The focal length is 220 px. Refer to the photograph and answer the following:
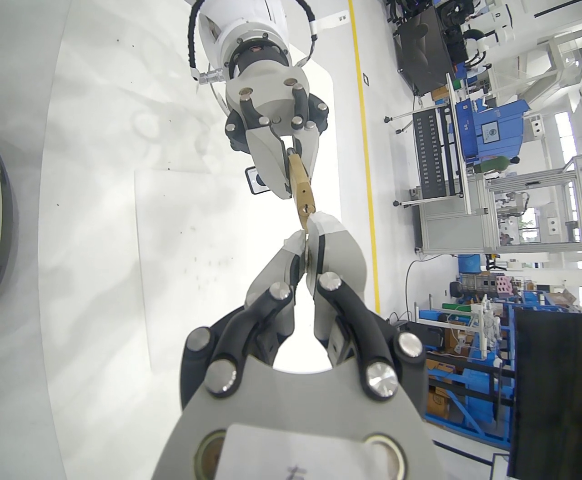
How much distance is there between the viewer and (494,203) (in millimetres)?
2472

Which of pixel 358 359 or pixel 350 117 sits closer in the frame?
pixel 358 359

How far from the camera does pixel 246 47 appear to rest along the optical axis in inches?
7.58

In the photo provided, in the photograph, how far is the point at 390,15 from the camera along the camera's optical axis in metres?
3.610

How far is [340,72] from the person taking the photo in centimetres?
221.4

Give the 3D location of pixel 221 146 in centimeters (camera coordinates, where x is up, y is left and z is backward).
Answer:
(15.5, 13.0, -39.1)

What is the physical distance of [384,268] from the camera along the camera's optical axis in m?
2.401

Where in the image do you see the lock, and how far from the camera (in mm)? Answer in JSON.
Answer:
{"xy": [302, 193], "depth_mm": 133}

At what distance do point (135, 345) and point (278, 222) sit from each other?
317mm

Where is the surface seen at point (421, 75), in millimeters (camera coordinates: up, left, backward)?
(2668, -2206, -3553)

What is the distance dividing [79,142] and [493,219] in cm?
348.8

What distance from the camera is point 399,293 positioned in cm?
262.2

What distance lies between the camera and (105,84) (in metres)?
0.281

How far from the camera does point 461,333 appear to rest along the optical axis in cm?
275.1

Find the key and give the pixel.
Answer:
[307,252]

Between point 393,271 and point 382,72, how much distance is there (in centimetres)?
280.3

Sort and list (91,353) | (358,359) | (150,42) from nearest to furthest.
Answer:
(358,359) < (91,353) < (150,42)

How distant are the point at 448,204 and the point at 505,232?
2.435ft

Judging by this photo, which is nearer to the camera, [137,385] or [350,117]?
[137,385]
